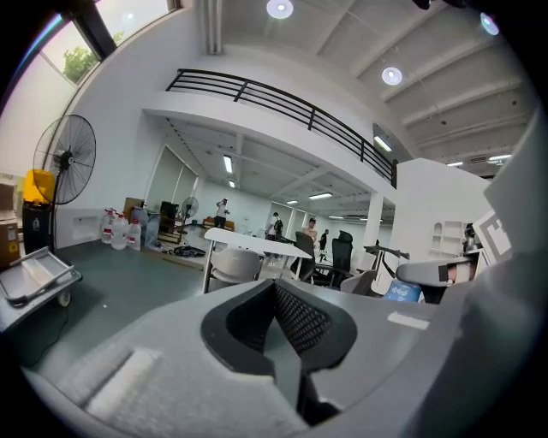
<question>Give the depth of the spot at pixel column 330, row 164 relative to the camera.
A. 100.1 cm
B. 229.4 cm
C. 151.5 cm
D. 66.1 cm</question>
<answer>B</answer>
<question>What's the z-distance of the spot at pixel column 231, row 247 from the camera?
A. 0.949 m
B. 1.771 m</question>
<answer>A</answer>
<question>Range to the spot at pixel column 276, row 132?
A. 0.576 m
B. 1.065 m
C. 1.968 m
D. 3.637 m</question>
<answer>C</answer>
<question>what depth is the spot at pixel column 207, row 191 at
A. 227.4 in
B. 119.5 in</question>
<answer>A</answer>
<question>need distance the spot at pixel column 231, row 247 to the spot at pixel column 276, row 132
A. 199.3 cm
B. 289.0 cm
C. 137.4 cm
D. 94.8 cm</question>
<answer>A</answer>
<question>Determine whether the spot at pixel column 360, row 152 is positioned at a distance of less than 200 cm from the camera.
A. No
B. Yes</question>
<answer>A</answer>
